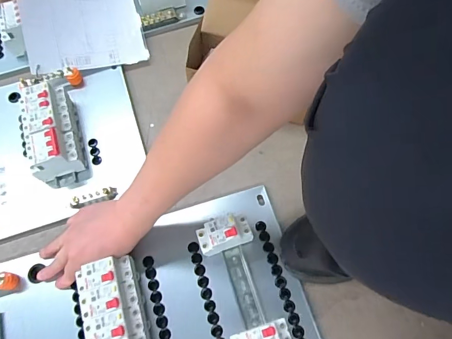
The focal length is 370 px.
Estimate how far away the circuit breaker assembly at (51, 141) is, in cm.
63.0
